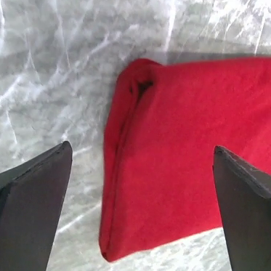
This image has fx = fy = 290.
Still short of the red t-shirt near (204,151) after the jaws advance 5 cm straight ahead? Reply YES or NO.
YES

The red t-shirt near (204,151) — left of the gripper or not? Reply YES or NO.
NO

